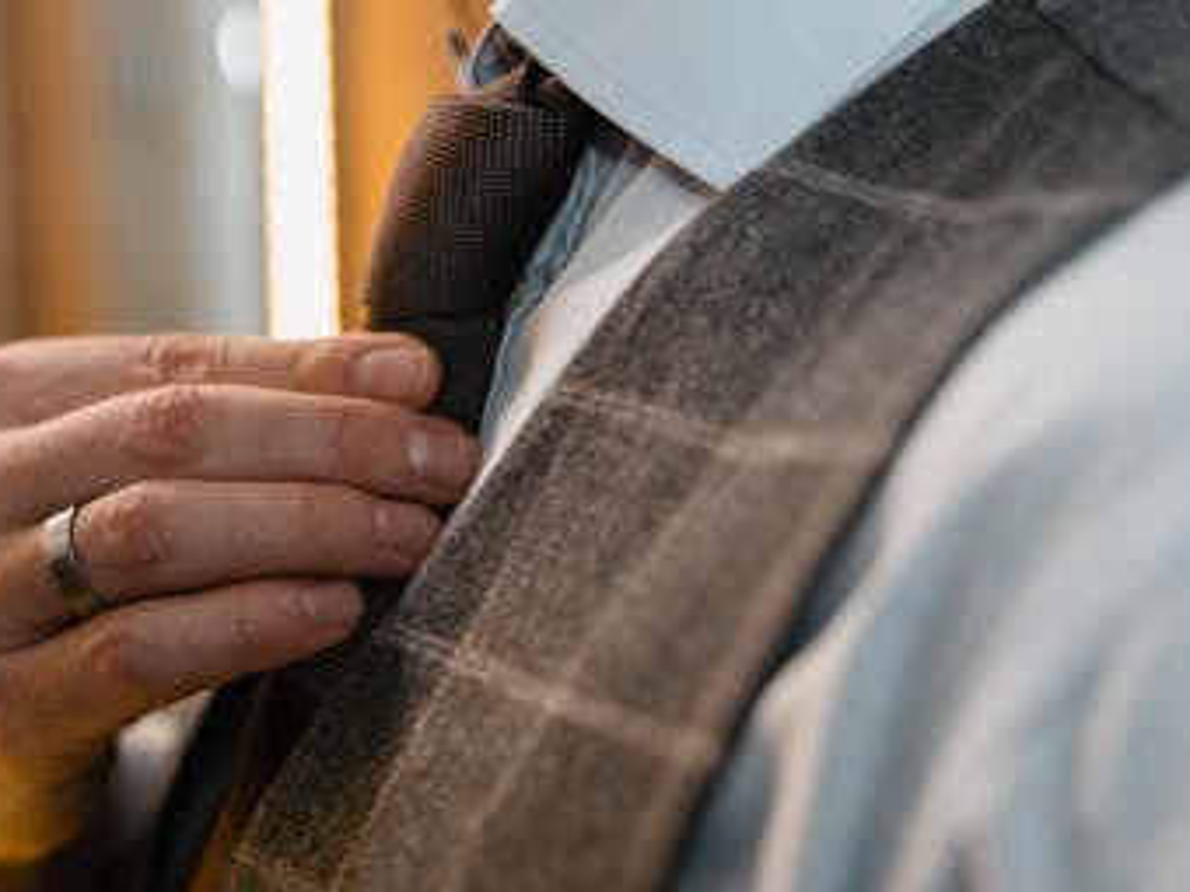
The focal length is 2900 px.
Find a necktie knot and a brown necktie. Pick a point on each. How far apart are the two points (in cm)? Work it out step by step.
Necktie knot: at (474, 197), depth ≈ 53.0 cm
Brown necktie: at (446, 306), depth ≈ 53.3 cm
Offset in the image plane ≈ 2.0 cm
Depth offset = 53.3 − 53.0 = 0.3 cm
Total distance = √(offset in the image plane² + depth offset²) = √(2.0² + 0.3²) = 2.0 cm
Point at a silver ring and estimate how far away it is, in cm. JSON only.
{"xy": [68, 568], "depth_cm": 54.3}
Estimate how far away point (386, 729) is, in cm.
48.8
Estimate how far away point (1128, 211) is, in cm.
42.2
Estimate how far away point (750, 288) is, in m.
0.46
